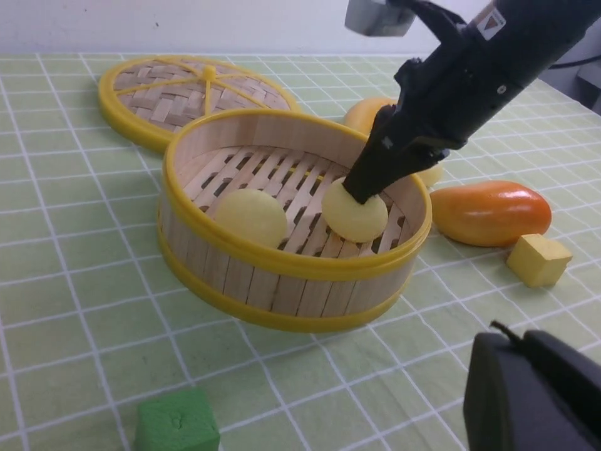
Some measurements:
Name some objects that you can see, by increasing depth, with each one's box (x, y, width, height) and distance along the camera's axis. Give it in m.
green block: [135, 388, 85, 63], 0.295 m
bamboo steamer basket: [158, 109, 273, 224], 0.384 m
yellow block: [506, 234, 66, 54], 0.511 m
orange brown bread roll: [431, 180, 121, 67], 0.532 m
woven bamboo steamer lid: [98, 55, 201, 97], 0.594 m

